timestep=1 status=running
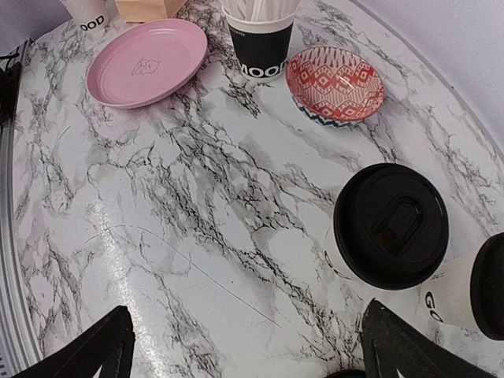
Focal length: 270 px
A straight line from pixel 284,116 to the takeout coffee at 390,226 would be 21.6 centimetres long.
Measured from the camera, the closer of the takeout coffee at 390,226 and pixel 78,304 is the takeout coffee at 390,226.
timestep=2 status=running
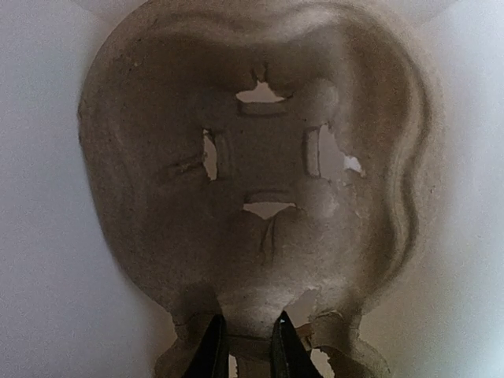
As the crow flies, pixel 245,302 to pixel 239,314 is 0.5 centimetres.
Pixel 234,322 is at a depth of 8.6 centimetres.
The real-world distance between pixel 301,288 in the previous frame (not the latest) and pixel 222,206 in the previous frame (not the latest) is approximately 11.8 centimetres.
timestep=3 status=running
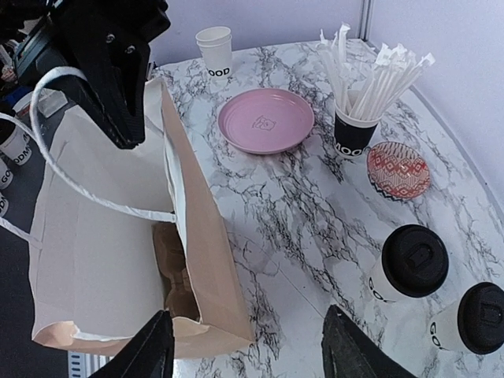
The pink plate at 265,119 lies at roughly 56.4 centimetres from the camera.
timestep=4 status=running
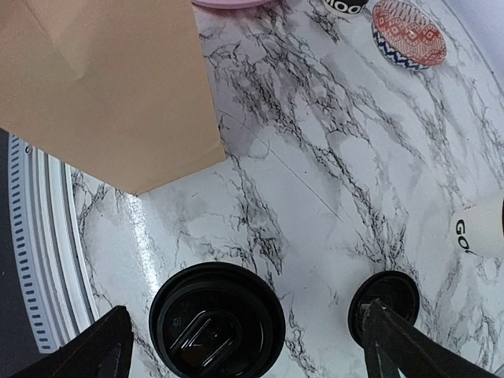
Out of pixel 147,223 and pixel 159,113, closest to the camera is pixel 159,113.
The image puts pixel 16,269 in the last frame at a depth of 26.9 centimetres.
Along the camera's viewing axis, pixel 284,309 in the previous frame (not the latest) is 35.3 centimetres out.
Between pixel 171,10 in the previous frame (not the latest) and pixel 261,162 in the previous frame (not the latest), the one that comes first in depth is pixel 261,162 in the previous frame (not the latest).
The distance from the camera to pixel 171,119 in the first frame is 34.0 centimetres.
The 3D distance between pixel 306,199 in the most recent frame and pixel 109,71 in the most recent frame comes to 22.7 centimetres.
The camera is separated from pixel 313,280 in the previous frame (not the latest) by 37.2 centimetres.
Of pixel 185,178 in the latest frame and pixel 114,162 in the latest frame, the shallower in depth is pixel 114,162 in the latest frame.
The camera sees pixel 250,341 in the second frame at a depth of 8.5 centimetres.
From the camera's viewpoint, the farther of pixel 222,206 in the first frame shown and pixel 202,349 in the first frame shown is pixel 222,206 in the first frame shown.
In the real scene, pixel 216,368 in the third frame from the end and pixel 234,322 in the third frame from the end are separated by 2.0 centimetres, point to point.
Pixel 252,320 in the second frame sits 8.5 centimetres from the camera.
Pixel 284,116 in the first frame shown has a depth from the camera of 33.1 centimetres.
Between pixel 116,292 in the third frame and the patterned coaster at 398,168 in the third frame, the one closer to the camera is pixel 116,292 in the third frame.
